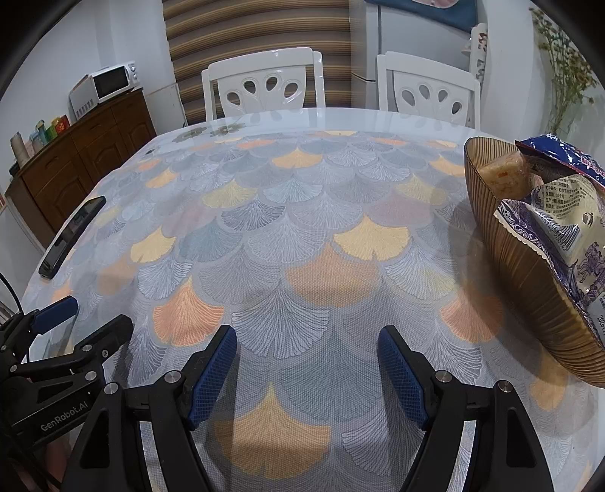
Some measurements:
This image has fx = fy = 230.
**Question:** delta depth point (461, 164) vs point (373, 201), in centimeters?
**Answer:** 4.8 centimetres

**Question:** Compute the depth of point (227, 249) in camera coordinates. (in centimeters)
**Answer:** 16.2 centimetres

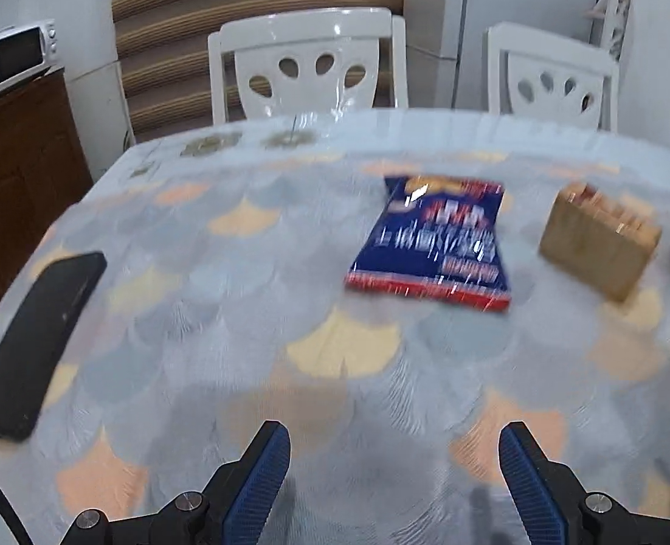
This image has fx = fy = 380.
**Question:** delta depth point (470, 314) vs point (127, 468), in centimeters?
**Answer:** 5.3 centimetres

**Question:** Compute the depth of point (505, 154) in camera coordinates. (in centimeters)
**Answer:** 35.5 centimetres

